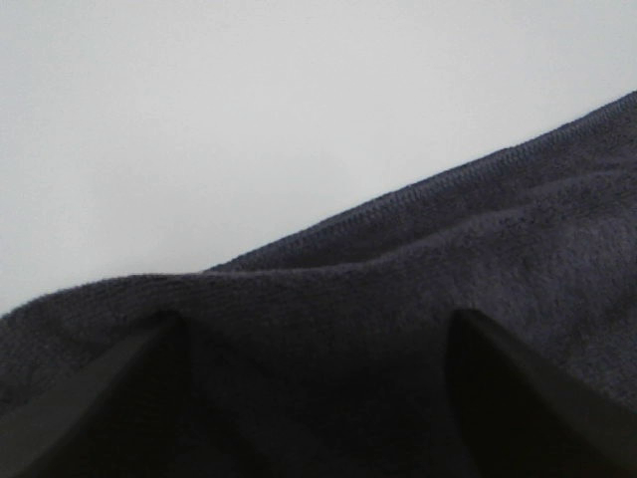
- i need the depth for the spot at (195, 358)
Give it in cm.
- 12.2 cm
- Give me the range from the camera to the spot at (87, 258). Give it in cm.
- 14.1 cm
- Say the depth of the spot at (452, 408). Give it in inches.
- 4.7 in
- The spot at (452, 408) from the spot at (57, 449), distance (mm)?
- 87 mm
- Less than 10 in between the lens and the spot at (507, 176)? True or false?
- true
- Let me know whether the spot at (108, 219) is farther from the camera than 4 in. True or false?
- true
